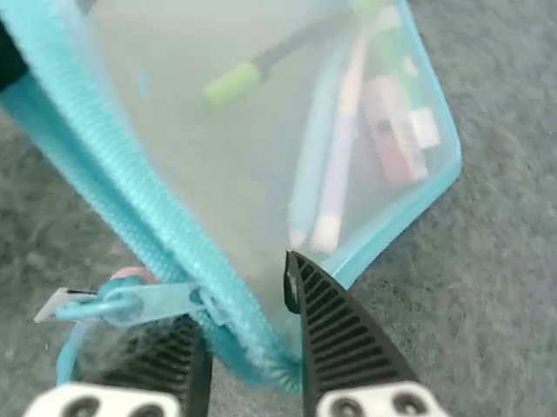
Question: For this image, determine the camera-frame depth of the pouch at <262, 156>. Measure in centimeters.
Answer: 19.8 centimeters.

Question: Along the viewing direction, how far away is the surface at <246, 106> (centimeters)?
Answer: 20.0 centimeters, roughly.

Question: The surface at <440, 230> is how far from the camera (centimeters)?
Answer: Close to 23.6 centimeters.

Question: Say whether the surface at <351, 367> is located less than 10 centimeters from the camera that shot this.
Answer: Yes

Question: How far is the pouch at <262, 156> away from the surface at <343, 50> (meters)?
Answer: My estimate is 0.079 meters.

